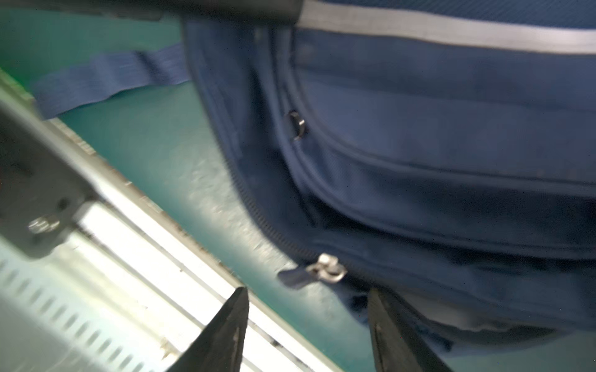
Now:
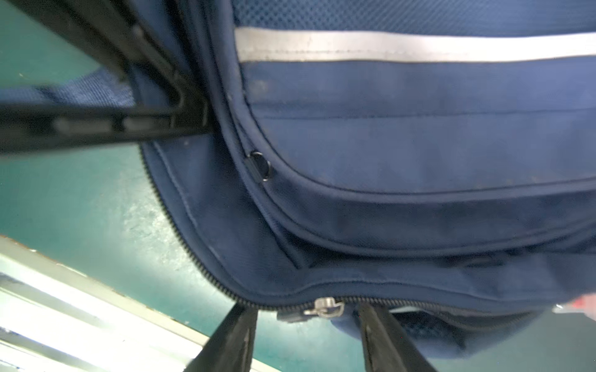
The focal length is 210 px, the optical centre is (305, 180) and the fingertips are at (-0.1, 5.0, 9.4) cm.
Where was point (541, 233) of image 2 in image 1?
[582, 250]
